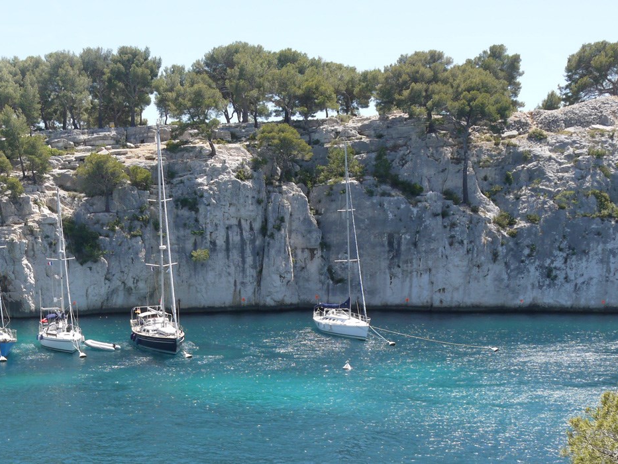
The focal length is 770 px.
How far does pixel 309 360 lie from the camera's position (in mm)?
60072

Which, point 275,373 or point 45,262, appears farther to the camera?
point 45,262

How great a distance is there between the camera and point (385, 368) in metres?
57.9

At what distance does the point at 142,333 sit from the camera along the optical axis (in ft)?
204

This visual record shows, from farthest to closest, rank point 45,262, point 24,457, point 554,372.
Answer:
point 45,262, point 554,372, point 24,457

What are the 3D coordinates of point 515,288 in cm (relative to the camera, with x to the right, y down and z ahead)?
(2082, 584, 8369)

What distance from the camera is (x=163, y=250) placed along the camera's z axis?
77248 millimetres

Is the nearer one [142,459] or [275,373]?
[142,459]

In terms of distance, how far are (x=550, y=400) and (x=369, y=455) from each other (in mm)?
15593

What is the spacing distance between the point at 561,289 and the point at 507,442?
4431 cm

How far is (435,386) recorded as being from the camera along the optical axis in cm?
5307

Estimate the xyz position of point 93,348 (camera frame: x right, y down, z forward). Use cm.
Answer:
(-1810, 985, 6275)

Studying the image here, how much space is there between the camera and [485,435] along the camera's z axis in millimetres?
42946

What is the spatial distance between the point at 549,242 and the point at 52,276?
51.4m

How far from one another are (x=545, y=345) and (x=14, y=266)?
50.0 m

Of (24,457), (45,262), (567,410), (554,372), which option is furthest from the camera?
(45,262)

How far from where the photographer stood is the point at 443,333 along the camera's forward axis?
71.3 m

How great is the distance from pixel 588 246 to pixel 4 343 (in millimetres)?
58378

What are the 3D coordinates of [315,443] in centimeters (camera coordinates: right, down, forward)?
(26, 1104, 4083)

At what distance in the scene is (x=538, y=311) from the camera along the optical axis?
83150mm

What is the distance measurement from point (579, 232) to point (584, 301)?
23.2 feet

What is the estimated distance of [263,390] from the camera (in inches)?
2005

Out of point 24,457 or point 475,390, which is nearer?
point 24,457
